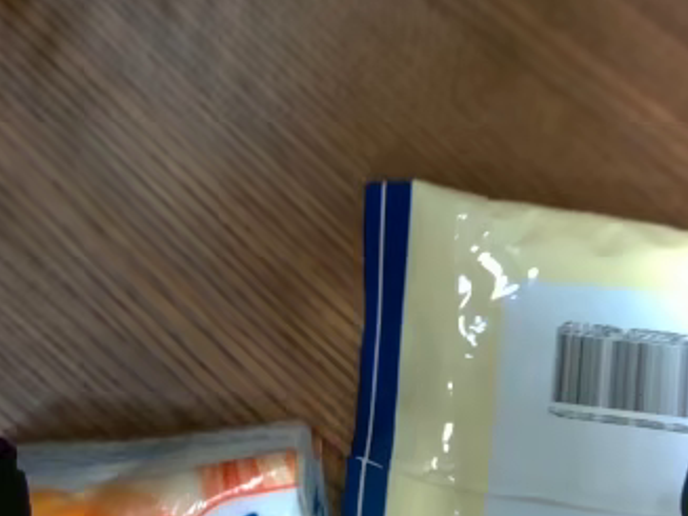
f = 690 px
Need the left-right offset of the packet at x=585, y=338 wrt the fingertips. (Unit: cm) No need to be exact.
From here, 5 centimetres to the right.

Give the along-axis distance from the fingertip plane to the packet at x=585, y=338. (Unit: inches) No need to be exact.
Estimated 2 inches.

